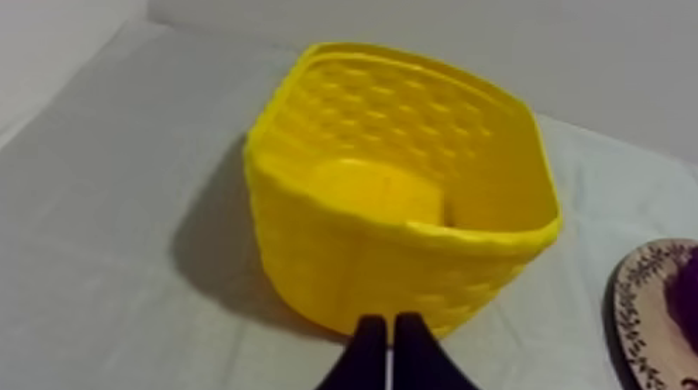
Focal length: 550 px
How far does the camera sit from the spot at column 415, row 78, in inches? Approx. 18.3 inches
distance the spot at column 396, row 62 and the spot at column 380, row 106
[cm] Approx. 4.3 centimeters
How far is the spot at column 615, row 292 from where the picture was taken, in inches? Approx. 16.4 inches
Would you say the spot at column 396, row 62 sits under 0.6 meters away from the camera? Yes
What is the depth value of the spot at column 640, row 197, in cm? Approx. 57.4 centimeters
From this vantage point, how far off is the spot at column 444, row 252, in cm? Approx. 27.8 centimeters
